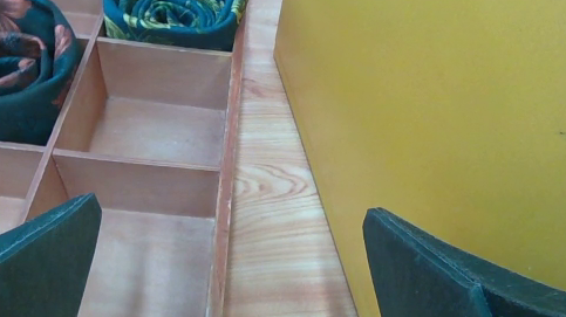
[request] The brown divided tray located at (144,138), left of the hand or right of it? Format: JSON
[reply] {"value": "left"}
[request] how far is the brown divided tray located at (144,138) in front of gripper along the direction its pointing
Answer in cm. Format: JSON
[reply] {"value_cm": 11}
